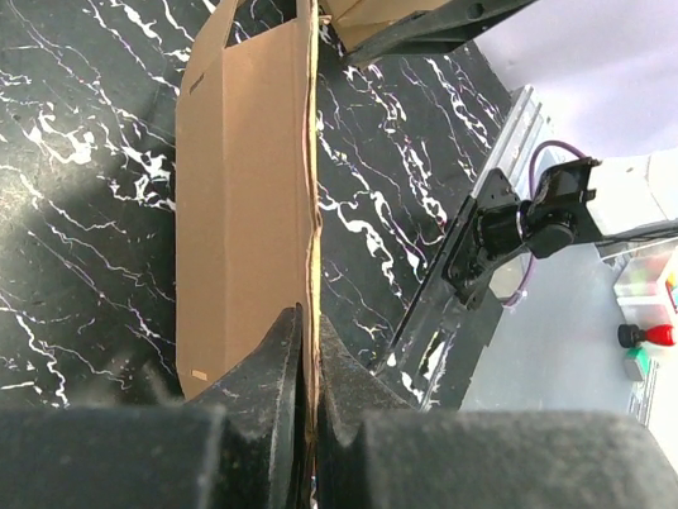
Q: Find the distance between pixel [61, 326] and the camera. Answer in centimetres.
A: Around 30.7 cm.
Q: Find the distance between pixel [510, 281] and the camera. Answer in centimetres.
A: Around 66.1 cm.
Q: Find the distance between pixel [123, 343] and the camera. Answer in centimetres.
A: Around 33.1 cm.
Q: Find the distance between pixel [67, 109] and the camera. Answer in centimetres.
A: Around 33.1 cm.
